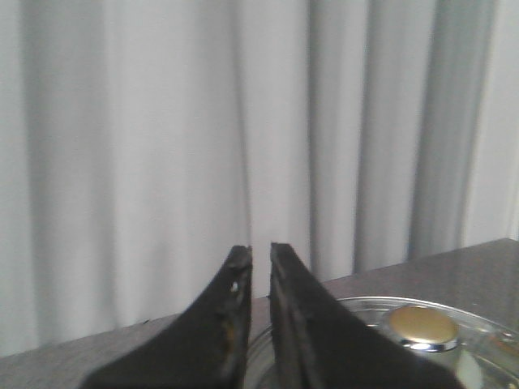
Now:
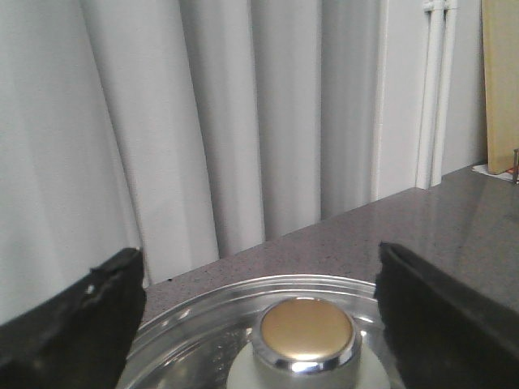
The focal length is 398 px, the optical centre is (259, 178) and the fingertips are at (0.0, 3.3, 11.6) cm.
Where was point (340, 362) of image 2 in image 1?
[446, 348]
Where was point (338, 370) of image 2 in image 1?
[444, 353]
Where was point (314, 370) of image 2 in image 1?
[428, 350]
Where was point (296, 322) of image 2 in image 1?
[415, 319]
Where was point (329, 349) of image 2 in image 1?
[439, 339]
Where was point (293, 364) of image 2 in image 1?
[413, 344]
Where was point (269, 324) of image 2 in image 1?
[395, 319]
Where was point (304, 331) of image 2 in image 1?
[422, 326]
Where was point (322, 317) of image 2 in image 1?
[433, 319]
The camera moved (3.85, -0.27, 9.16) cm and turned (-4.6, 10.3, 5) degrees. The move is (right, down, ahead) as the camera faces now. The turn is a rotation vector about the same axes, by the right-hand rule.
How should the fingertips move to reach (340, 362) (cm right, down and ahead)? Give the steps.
Match in image 1: (446, 348)
Lens distortion: small
With the camera's turn undone = (446, 348) rotated by (4.6, -10.3, -5) degrees = (372, 289)
Disparity in y = 289 - 362 = -73 px
Pixels from centre = 289 - 178 = 111 px
Depth = (focal length × move down - pixels from centre × move ahead) / disparity = (398 × (-0.27) - 111 × 9.16) / (-73) = (-107.46 - 1016.76) / (-73) = -1124.22 / (-73) = 15.4 cm
Right of the camera = (x - centre x) × depth / focal length = (340 - 259) × 15.4 / 398 = 3.1 cm
Down from the camera = (y - centre y) × depth / focal length = (362 - 178) × 15.4 / 398 = 7.1 cm
Offset = (right, down, depth) - fingertips = (3.1, 7.1, 15.4) - (0.0, 3.3, 11.6) = (3.1, 3.8, 3.8) cm
Between the fingers? no
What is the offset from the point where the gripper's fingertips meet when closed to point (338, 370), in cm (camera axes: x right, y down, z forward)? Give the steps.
Match in image 1: (444, 353)
Lens distortion: small
With the camera's turn undone = (444, 353) rotated by (4.6, -10.3, -5) degrees = (371, 294)
Disparity in y = 294 - 370 = -76 px
Pixels from centre = 294 - 178 = 116 px
Depth = (focal length × move down - pixels from centre × move ahead) / disparity = (398 × (-0.27) - 116 × 9.16) / (-76) = (-107.46 - 1062.56) / (-76) = -1170.02 / (-76) = 15.4 cm
Right of the camera = (x - centre x) × depth / focal length = (338 - 259) × 15.4 / 398 = 3.1 cm
Down from the camera = (y - centre y) × depth / focal length = (370 - 178) × 15.4 / 398 = 7.4 cm
Offset = (right, down, depth) - fingertips = (3.1, 7.4, 15.4) - (0.0, 3.3, 11.6) = (3.1, 4.1, 3.8) cm
Between the fingers? no
